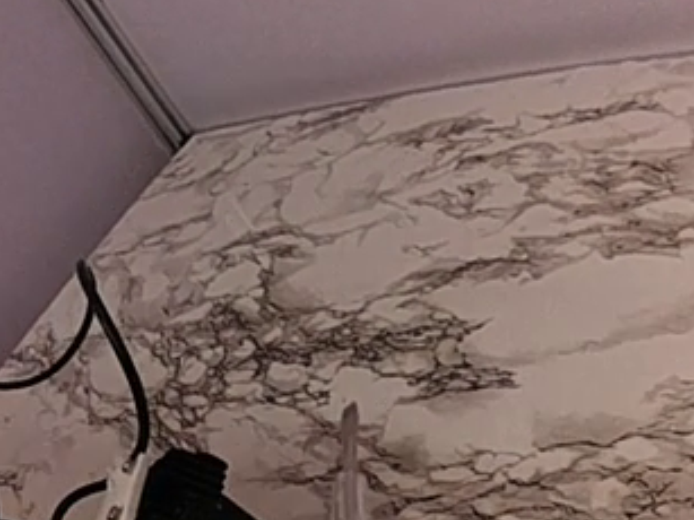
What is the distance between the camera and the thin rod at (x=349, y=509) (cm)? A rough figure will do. I'd estimate 13 cm.
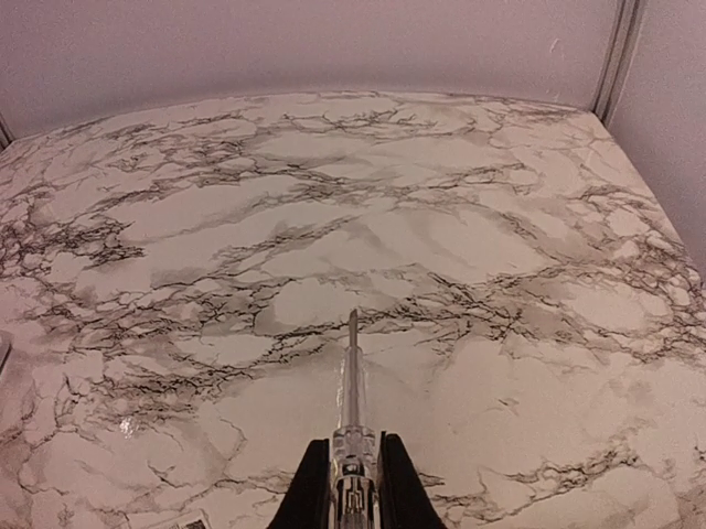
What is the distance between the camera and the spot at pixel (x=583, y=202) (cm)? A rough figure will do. I'd estimate 34 cm.
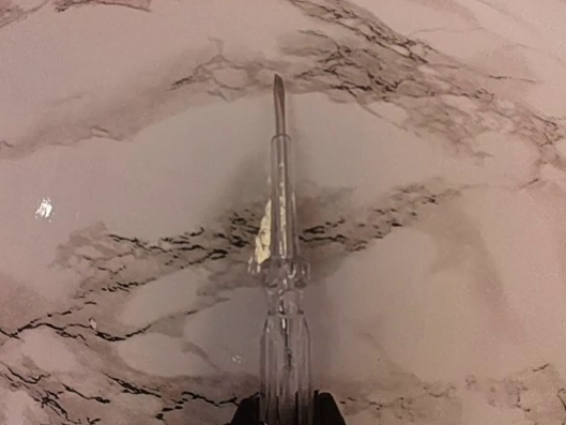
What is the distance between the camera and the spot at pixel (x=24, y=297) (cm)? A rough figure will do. I'd estimate 10 cm.
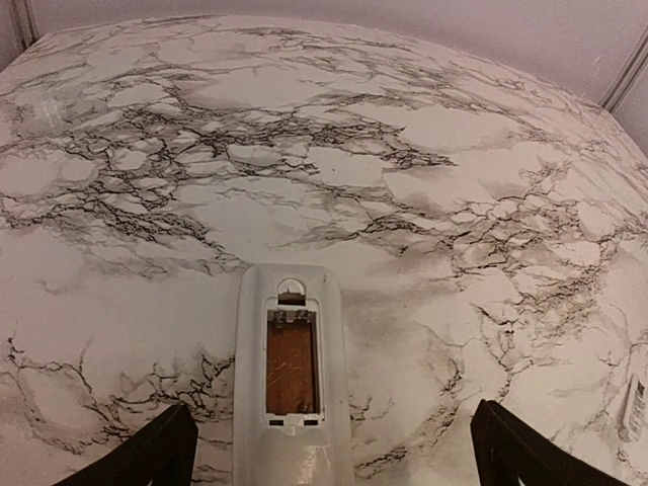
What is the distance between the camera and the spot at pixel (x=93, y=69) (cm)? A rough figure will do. I'd estimate 28 cm.
